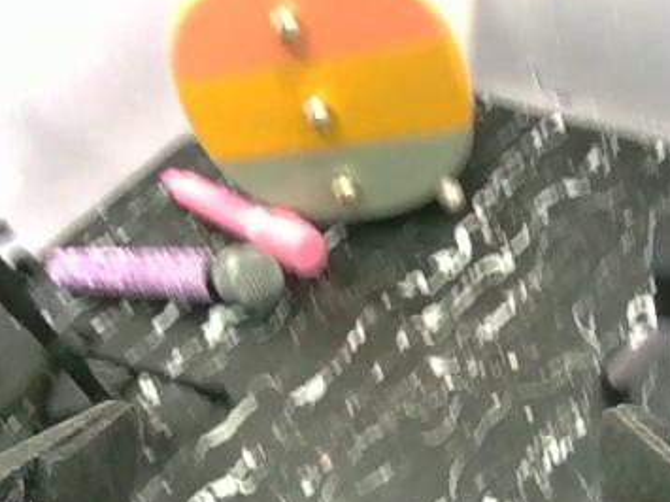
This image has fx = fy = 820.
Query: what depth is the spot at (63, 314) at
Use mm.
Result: ~787 mm
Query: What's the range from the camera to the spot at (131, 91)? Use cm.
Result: ~91.8 cm
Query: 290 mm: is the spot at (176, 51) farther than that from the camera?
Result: yes
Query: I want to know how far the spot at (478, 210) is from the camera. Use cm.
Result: ~71.3 cm
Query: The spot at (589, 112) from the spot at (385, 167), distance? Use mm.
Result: ~222 mm
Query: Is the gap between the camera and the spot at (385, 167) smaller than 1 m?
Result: yes
